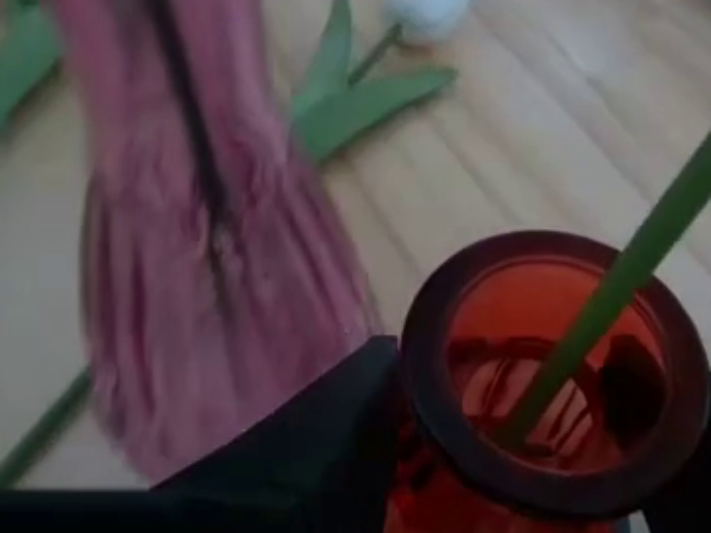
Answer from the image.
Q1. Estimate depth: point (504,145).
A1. It's about 9.3 inches away.

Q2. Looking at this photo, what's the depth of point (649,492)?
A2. 2.7 inches, roughly.

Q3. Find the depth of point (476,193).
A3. I'd estimate 8.8 inches.

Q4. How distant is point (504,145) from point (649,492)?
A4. About 7.2 inches, straight-line.

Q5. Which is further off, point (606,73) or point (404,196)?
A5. Point (606,73) is further.

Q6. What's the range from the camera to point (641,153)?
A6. Its depth is about 9.4 inches.

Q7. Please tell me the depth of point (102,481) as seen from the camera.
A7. Its depth is about 6.7 inches.

